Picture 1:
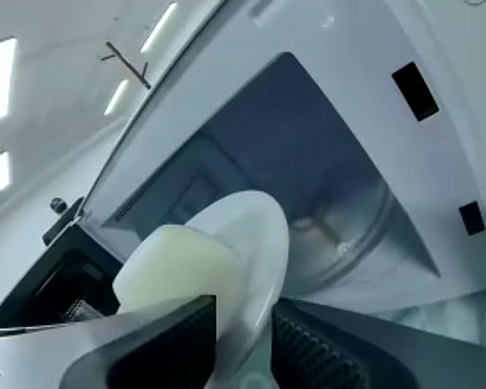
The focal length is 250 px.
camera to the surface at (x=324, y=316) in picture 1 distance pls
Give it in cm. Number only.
8.3
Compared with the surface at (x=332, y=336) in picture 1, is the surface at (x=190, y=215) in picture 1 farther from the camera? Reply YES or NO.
YES
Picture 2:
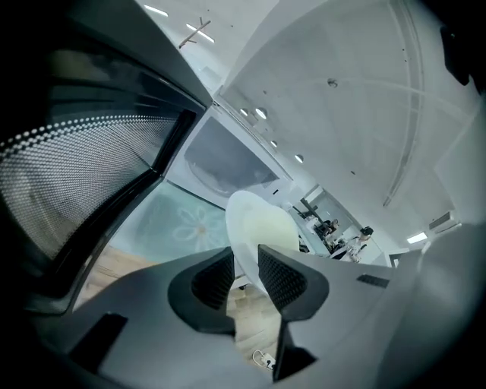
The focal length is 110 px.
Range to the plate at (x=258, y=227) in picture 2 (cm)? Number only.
13.2
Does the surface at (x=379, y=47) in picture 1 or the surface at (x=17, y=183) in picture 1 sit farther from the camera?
surface at (x=17, y=183) in picture 1
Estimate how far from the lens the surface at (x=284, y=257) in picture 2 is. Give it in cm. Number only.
7.2
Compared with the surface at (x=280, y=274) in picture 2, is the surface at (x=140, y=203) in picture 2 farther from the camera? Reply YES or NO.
YES
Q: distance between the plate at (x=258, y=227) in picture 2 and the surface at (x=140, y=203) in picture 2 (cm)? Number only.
23.7
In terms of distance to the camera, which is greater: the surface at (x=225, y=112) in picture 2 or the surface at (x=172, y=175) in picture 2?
surface at (x=172, y=175) in picture 2
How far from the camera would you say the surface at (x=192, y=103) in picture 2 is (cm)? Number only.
13.5
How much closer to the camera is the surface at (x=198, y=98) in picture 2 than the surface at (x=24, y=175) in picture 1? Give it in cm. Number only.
367.8
